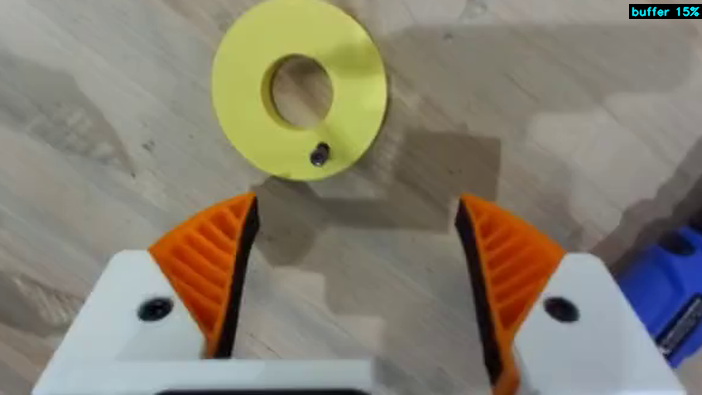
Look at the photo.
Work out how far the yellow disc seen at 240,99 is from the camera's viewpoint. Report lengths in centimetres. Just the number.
22.7

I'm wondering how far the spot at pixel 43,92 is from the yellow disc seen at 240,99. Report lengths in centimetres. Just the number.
12.6

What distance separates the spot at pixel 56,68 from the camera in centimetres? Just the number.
25.0

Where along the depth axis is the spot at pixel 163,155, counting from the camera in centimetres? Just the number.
25.6

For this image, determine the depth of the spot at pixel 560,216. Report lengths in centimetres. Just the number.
24.0

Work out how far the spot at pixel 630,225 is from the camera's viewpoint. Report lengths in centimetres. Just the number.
23.6

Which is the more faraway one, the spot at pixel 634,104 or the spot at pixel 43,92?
spot at pixel 43,92

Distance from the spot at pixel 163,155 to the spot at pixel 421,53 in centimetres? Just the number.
15.8

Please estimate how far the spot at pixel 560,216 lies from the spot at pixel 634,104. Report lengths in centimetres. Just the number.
6.6

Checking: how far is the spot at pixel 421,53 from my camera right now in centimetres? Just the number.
22.6

